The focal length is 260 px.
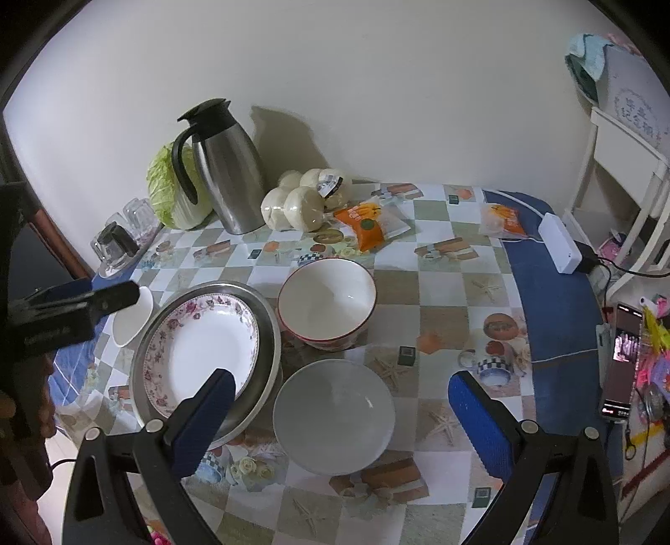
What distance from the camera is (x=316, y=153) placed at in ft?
1.581

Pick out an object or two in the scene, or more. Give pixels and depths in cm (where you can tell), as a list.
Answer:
- wide steel dish (268, 343): 27.5 cm
- red-rimmed bowl (327, 303): 35.5 cm
- phone (621, 360)
- floral-rimmed white plate (203, 350): 30.4 cm
- small white squarish bowl (132, 320): 35.1 cm
- plain white bowl (333, 414): 26.5 cm

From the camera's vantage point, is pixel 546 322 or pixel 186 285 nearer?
pixel 546 322

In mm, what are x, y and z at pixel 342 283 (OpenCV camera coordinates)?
(4, -16, 337)

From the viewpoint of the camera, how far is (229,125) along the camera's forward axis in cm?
34.7

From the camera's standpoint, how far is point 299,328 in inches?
12.45

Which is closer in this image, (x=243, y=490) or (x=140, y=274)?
(x=243, y=490)

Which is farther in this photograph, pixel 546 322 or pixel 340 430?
pixel 546 322

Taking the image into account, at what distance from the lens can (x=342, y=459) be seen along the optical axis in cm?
21.6

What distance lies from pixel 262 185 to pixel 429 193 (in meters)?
0.333

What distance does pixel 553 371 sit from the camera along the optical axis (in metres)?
0.238

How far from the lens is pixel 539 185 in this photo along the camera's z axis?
410mm

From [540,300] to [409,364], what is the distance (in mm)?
232

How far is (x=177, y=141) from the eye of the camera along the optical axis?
30.2 cm

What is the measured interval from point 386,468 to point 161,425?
23.8 cm

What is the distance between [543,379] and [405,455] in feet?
0.653

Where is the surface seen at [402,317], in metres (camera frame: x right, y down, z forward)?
(0.082, 0.029, 0.326)

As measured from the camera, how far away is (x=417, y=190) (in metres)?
0.475
